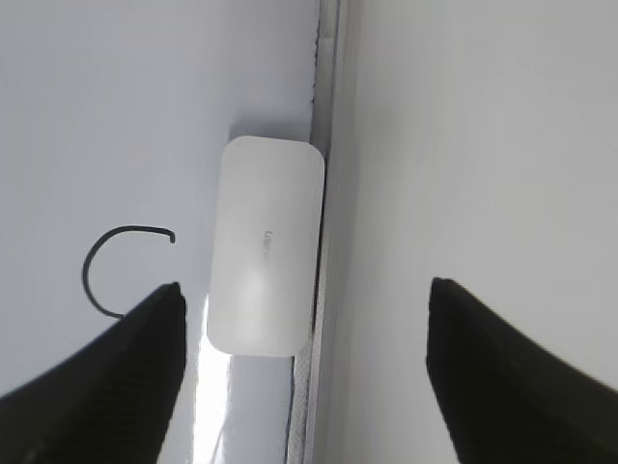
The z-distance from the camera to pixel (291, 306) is 12.7 inches.
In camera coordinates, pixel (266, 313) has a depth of 12.6 inches.
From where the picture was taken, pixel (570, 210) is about 13.8 inches away.
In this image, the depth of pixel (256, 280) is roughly 12.5 inches.
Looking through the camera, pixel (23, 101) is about 12.1 inches away.
